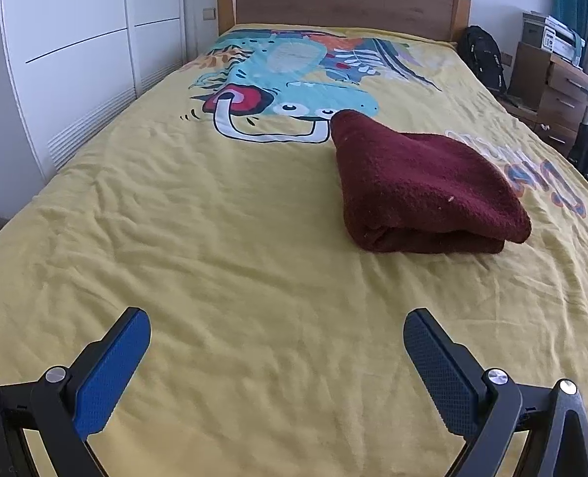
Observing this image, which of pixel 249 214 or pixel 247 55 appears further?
pixel 247 55

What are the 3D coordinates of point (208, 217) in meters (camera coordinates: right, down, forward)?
(-0.103, -0.026, 0.355)

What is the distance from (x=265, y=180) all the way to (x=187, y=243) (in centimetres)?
15.1

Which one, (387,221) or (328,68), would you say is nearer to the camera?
(387,221)

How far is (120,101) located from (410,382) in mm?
1403

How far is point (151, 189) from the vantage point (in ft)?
1.306

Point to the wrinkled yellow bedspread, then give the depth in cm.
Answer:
(223,235), 33.4 cm

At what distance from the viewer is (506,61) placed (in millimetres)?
1402

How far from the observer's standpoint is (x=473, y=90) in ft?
3.381

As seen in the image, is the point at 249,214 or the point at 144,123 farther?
the point at 144,123

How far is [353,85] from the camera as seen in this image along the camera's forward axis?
0.825m

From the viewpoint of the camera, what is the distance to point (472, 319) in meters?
0.268

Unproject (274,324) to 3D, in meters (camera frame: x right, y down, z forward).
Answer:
(-0.017, 0.075, 0.255)

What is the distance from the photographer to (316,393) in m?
0.211

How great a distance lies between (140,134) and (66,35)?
0.655 m

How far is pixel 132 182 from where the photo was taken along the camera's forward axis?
0.413 meters

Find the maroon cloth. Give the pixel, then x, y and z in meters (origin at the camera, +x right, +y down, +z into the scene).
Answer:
(421,186), at (0.134, -0.054, 0.296)

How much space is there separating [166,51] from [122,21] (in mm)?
470

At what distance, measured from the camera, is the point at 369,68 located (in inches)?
40.62
